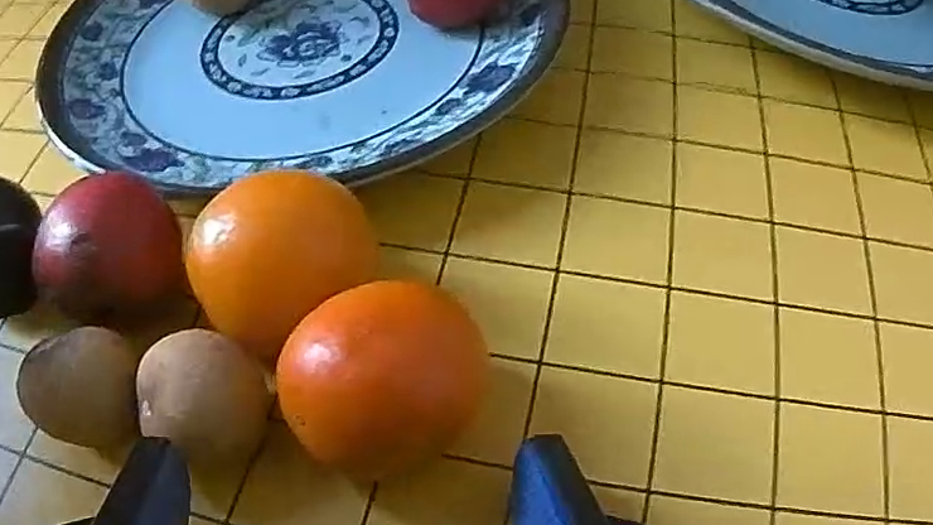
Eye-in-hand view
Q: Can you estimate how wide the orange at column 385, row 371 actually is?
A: 3.3 centimeters.
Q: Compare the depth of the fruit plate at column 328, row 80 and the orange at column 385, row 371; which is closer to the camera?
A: The orange.
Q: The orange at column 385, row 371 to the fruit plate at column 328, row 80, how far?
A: 10.5 centimeters.
